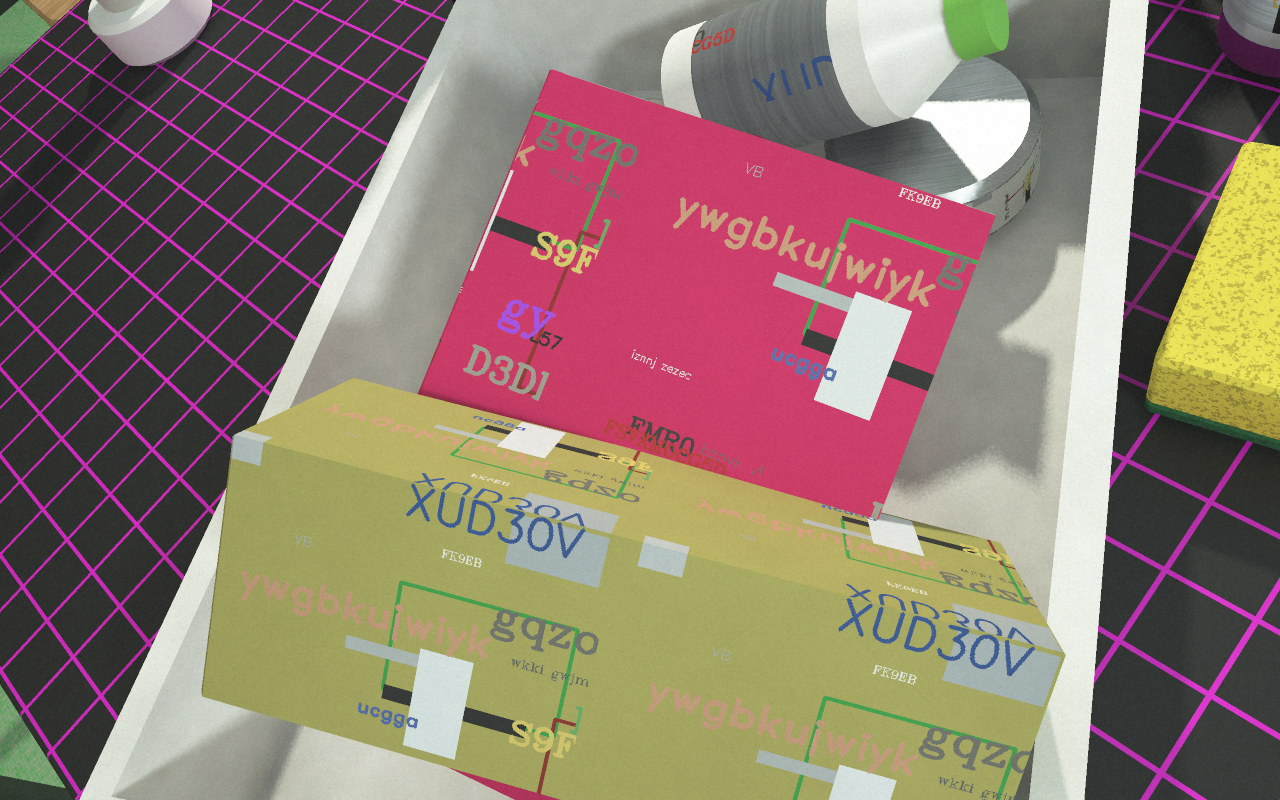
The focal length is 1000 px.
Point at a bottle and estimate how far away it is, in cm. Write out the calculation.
Position in the image: (824, 63)
Opposite edges: (661, 74), (948, 74)
Apparent size = 948 - 661 = 287 px
Real size ~ 11.2 cm
Distance = focal length * real size / apparent size = 1000 * 11.2 / 287 = 39.0 cm
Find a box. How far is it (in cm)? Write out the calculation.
Position in the image: (610, 616)
Opposite edges: (221, 528), (1035, 736)
Apparent size = sqrt((1035 - 221)**2 + (736 - 528)**2) = 840 px
Real size ~ 20.2 cm
Distance = focal length * real size / apparent size = 1000 * 20.2 / 840 = 24.0 cm
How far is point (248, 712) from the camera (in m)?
0.38
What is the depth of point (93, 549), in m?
0.49
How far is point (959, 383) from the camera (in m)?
0.39
